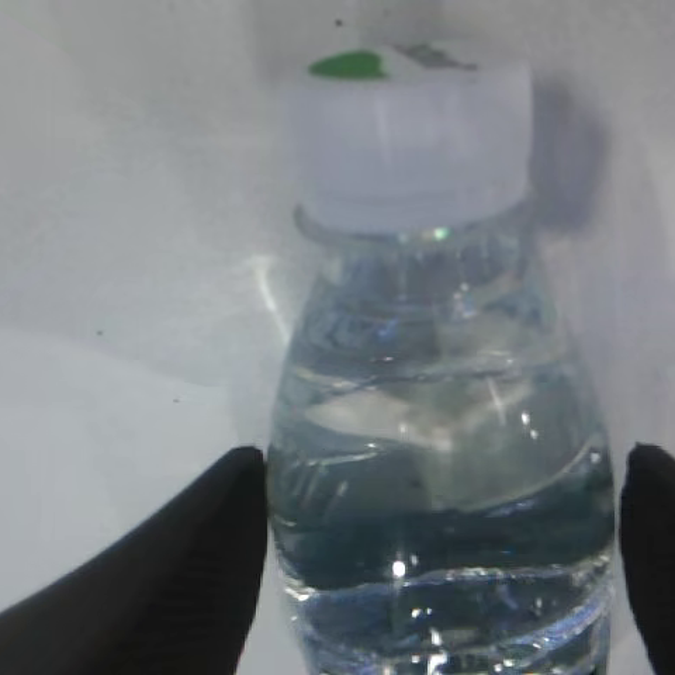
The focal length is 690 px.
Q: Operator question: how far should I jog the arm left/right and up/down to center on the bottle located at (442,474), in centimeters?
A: Left 0.1 centimeters, then up 0.9 centimeters.
